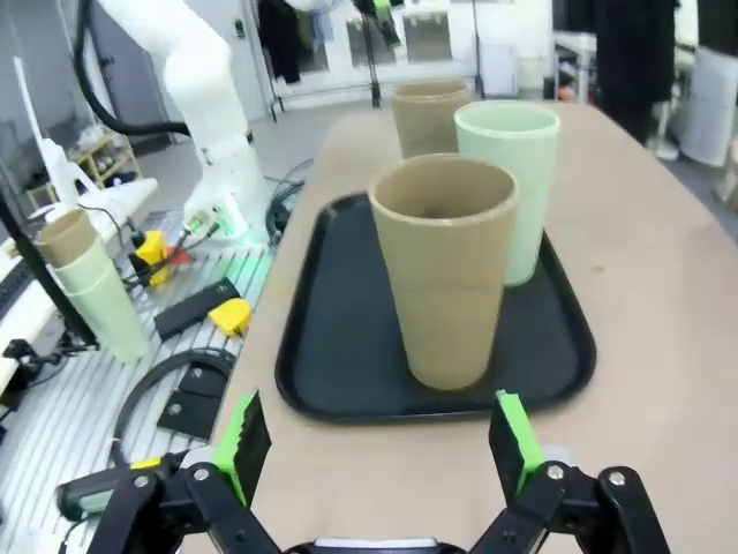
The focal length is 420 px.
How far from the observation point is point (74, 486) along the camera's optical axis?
1.174 ft

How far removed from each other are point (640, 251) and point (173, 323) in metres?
0.663

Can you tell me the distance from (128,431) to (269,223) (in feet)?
1.494

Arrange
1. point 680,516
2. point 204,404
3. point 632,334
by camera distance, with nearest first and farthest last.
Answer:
point 680,516, point 632,334, point 204,404

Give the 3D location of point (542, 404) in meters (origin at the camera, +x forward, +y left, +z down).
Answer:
(0.276, -0.120, 0.083)

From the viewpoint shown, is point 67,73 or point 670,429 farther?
point 67,73

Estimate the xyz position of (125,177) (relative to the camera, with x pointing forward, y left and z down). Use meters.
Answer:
(2.949, 2.063, -0.915)

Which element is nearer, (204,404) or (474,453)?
(474,453)

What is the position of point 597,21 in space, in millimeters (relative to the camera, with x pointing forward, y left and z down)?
(1620, -1142, -1367)

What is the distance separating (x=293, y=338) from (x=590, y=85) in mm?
2961

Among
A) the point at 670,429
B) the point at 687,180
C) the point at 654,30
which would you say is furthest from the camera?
the point at 687,180

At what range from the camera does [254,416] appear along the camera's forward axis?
0.124m

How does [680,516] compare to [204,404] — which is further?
[204,404]

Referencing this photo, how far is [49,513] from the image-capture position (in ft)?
1.210

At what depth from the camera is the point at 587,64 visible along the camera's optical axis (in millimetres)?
2289

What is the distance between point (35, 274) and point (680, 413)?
691mm

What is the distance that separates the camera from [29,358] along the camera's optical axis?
0.541 m

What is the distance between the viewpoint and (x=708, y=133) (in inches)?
81.81

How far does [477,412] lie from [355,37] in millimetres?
3942

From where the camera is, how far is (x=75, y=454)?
44.6 centimetres

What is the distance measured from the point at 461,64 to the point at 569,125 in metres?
3.409

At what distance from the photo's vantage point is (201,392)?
50.2cm

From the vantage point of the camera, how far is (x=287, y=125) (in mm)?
3598
